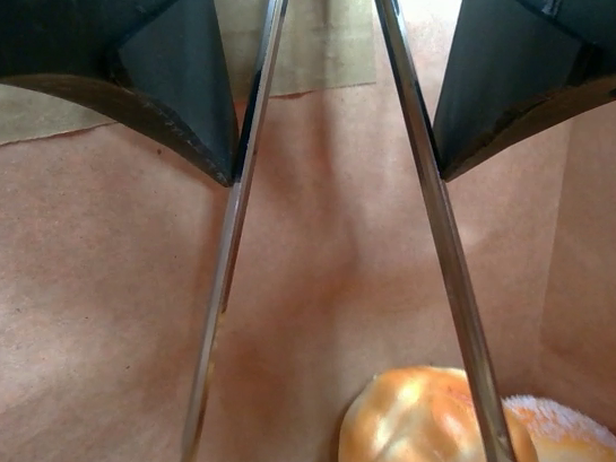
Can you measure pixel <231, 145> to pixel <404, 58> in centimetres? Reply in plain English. Straight line: 5.8cm.
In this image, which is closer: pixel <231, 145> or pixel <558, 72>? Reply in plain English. Should be pixel <558, 72>.
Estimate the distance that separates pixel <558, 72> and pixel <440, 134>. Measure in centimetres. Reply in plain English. 6.5cm
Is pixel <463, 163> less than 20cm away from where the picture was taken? yes
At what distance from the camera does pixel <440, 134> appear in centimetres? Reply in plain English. Roughly 13.3cm from the viewpoint.
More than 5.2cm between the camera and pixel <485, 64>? yes
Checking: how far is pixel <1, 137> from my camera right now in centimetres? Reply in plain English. Somewhere near 11.4cm.
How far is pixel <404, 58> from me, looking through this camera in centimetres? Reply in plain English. The camera is 13.3cm from pixel <404, 58>.
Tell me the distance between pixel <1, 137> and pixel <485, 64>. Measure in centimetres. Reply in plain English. approx 11.9cm
